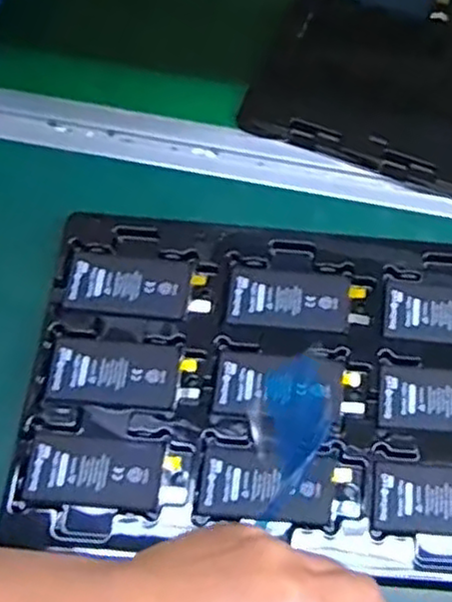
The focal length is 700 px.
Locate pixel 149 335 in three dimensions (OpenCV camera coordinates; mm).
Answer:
(-49, 24, 480)

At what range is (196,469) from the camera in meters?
0.443

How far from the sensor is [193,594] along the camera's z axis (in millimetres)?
267

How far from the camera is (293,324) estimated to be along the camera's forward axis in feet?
1.549

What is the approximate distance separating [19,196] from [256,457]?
599mm

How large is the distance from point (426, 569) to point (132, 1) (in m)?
0.596

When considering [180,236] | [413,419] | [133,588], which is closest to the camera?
[133,588]

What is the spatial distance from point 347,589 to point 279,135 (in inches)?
14.11

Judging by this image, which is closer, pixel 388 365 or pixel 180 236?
pixel 388 365

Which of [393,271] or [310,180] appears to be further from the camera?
[310,180]

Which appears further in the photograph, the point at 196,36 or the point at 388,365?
the point at 196,36

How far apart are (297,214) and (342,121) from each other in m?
0.081

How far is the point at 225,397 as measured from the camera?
0.457 metres

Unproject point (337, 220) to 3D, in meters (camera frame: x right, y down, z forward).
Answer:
(0.084, -0.060, 0.513)

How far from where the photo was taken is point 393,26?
0.567m

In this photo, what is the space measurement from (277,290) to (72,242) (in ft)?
0.474

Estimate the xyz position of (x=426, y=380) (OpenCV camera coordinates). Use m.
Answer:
(0.134, 0.053, 0.448)

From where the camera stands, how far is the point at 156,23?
0.733 meters

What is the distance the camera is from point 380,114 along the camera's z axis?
0.537m

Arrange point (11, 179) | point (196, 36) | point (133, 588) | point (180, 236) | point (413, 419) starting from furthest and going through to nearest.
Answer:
point (11, 179) > point (196, 36) > point (180, 236) > point (413, 419) > point (133, 588)

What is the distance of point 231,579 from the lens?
0.888ft

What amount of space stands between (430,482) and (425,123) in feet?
0.912

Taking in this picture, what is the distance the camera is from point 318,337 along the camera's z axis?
46.8 cm
